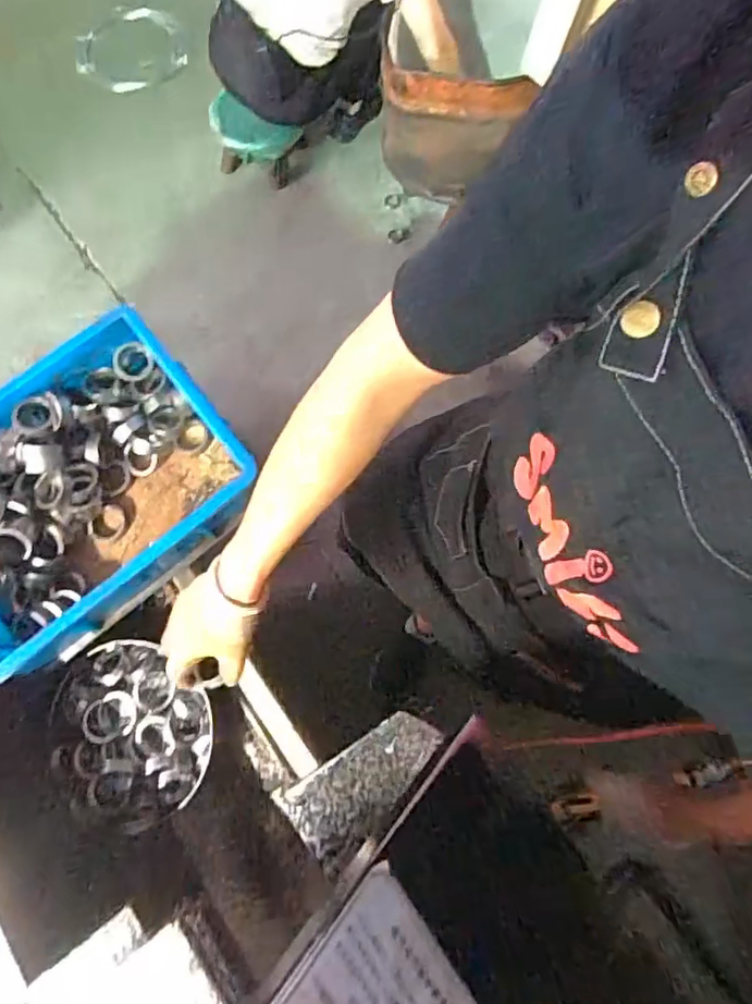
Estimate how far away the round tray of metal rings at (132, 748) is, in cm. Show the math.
Edge pixels: (132, 639), (132, 835)
True size ≈ 22.6 cm
Size in the image = 835 − 639 = 196 px
Focal length ≈ 620 px
Depth = focal length × true size / size in the image = 620 × 22.6 / 196 = 71.5 cm
